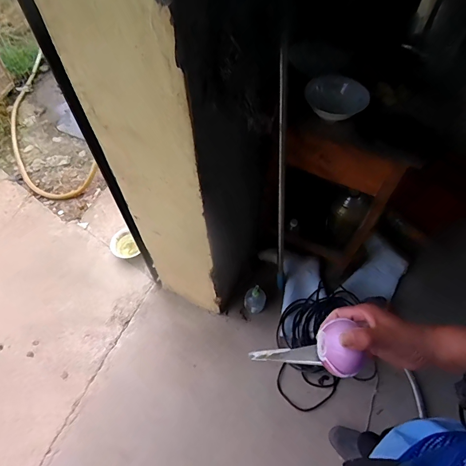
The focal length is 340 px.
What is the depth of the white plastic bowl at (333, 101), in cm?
97.2
